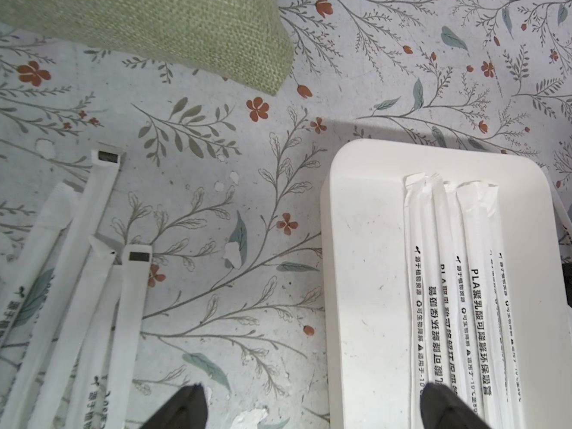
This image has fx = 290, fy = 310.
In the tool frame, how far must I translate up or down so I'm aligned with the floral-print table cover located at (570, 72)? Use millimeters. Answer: up by 95
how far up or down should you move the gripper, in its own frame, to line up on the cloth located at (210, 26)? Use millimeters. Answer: up by 108
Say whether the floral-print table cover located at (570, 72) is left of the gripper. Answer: no
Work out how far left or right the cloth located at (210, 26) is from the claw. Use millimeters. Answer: left by 48
